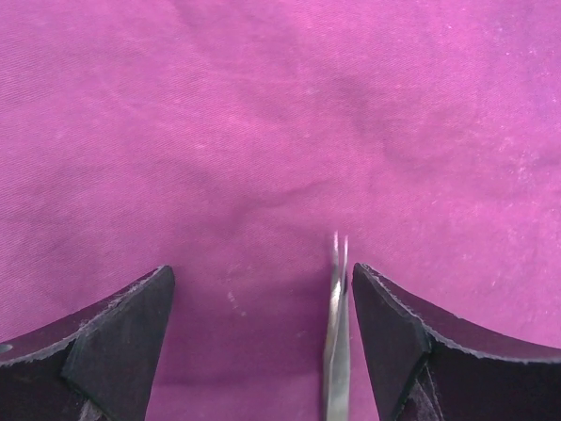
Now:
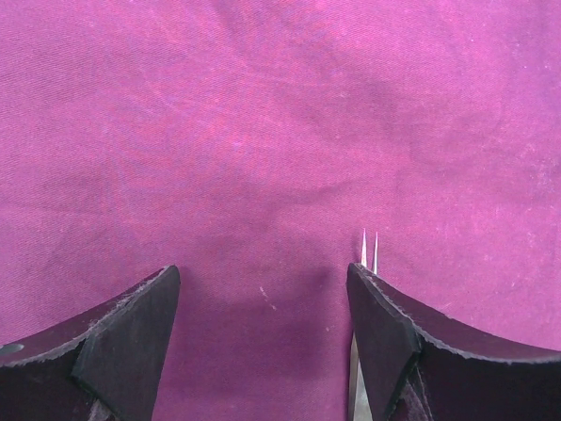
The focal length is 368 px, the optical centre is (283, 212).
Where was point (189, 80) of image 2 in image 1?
[147, 80]
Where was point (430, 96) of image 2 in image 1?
[404, 90]
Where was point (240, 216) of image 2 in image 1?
[205, 221]
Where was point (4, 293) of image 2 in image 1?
out of view
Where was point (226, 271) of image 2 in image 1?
[192, 278]
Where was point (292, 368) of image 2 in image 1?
[263, 375]
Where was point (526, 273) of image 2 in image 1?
[507, 271]
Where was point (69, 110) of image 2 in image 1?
[20, 115]
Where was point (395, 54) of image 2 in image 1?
[366, 46]
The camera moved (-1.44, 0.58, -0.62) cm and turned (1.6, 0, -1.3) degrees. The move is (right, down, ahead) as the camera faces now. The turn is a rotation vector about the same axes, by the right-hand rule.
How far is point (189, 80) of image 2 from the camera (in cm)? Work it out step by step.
Match in image 1: (147, 80)
Lens distortion: small
With the camera's turn undone = (147, 80) rotated by (-1.6, 0, 1.3) degrees = (151, 88)
Parallax in x = 151 − 189 = -38 px
Pixels from centre = 151 − 283 = -132 px
Depth = (focal length × move right − pixels from centre × move ahead) / parallax = (368 × (-1.44) − (-132) × (-0.62)) / (-38) = (-529.92 − 81.84) / (-38) = -611.76 / (-38) = 16.1 cm
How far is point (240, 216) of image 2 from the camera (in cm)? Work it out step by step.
Match in image 1: (205, 221)
Lens distortion: small
With the camera's turn undone = (205, 221) rotated by (-1.6, 0, 1.3) degrees = (205, 230)
Parallax in x = 205 − 240 = -35 px
Pixels from centre = 205 − 283 = -78 px
Depth = (focal length × move right − pixels from centre × move ahead) / parallax = (368 × (-1.44) − (-78) × (-0.62)) / (-35) = (-529.92 − 48.36) / (-35) = -578.28 / (-35) = 16.5 cm
